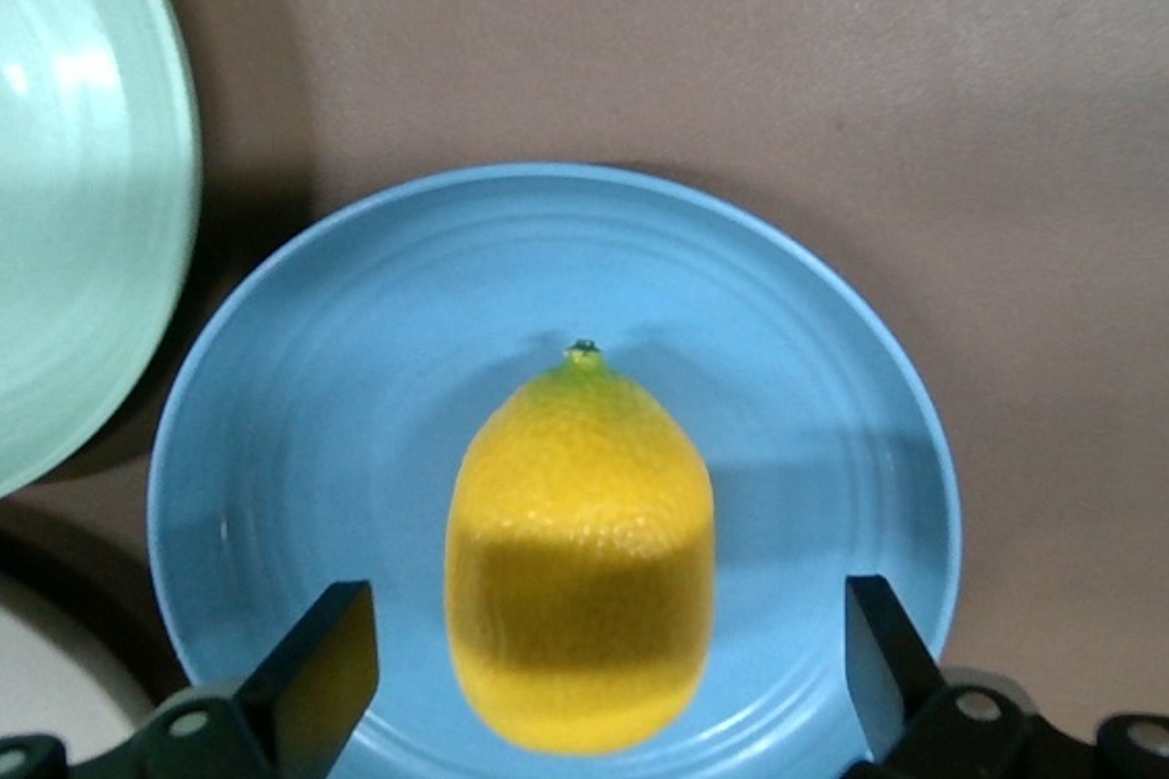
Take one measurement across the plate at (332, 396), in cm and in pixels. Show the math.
Physical span ≈ 18.7 cm
Opposite edges: (151, 477), (953, 477)
Apparent span = 953 - 151 = 802 px
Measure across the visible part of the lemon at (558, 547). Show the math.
Physical span ≈ 5.5 cm
Opposite edges: (446, 547), (712, 547)
Apparent span = 712 - 446 = 266 px
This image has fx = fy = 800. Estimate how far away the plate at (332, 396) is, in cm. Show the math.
Depth = focal length × physical span / apparent span = 800 × 18.7 / 802 = 18.7 cm
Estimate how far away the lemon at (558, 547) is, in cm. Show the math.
Depth = focal length × physical span / apparent span = 800 × 5.5 / 266 = 16.5 cm
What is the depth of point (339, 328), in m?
0.190
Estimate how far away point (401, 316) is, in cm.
19.2
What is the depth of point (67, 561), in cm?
22.3
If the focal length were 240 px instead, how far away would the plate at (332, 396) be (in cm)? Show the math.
Depth = focal length × physical span / apparent span = 240 × 18.7 / 802 = 5.6 cm
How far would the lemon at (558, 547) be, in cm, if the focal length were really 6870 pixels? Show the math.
Depth = focal length × physical span / apparent span = 6870 × 5.5 / 266 = 142.0 cm
